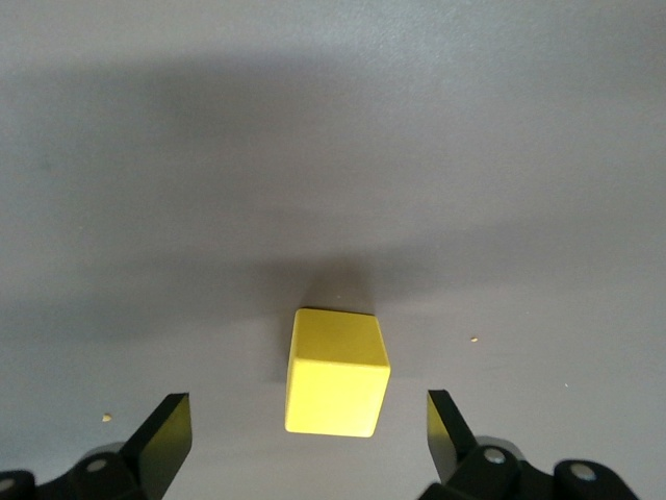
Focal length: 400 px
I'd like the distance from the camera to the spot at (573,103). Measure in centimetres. 19.7
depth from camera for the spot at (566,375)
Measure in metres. 0.273
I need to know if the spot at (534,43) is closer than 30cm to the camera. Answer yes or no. yes
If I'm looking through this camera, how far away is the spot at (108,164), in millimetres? 198
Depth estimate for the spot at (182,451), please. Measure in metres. 0.141
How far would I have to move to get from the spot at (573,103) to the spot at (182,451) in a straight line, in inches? 9.1
